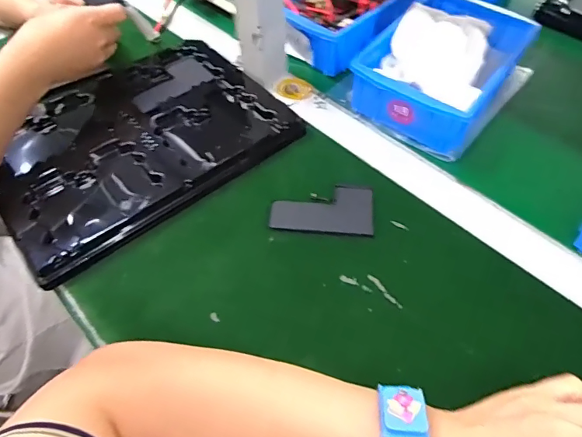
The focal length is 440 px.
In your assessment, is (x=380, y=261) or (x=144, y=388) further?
(x=380, y=261)

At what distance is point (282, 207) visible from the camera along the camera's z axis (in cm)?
41.9

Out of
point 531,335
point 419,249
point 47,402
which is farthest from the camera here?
point 419,249

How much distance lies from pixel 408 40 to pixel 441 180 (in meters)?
0.159

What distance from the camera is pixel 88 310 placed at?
36.5cm

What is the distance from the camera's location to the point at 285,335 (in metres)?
0.357

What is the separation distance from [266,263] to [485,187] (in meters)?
0.321

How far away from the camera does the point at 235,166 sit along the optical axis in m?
0.443

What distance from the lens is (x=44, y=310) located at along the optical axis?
0.634 metres

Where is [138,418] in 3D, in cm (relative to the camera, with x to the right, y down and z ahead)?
(-8.6, 11.3, 25.8)

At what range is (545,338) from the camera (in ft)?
1.138

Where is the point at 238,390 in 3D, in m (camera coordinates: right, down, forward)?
(-0.031, 0.102, 0.271)

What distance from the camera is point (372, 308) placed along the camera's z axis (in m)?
0.371

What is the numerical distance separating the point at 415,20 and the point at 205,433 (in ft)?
1.429

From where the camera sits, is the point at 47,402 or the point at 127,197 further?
the point at 127,197

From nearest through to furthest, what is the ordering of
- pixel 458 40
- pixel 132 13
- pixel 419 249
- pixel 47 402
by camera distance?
pixel 47 402
pixel 419 249
pixel 458 40
pixel 132 13

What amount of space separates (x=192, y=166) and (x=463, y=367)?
0.302 metres

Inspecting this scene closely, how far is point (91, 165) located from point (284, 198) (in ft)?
0.633

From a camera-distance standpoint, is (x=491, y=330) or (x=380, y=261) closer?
(x=491, y=330)

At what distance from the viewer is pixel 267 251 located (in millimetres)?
398

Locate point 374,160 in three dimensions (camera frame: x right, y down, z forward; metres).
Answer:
(0.087, -0.061, 0.458)

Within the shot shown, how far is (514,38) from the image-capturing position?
48.5 cm

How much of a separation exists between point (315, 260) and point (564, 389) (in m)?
0.199
